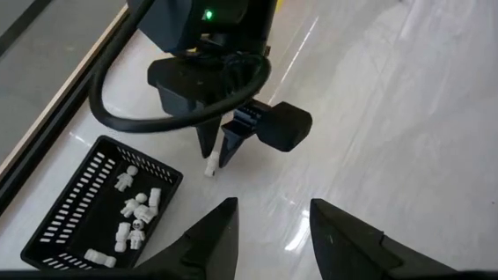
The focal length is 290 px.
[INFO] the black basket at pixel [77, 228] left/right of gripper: left
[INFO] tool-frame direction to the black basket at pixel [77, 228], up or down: down
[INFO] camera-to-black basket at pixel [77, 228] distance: 350 millimetres
